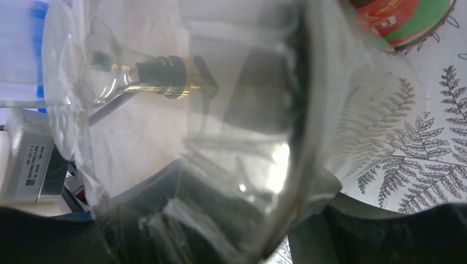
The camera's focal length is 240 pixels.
Operator: Do you know how far the fingertips are from the red-labelled jar? Roughly is fine.
Robot: 13 cm
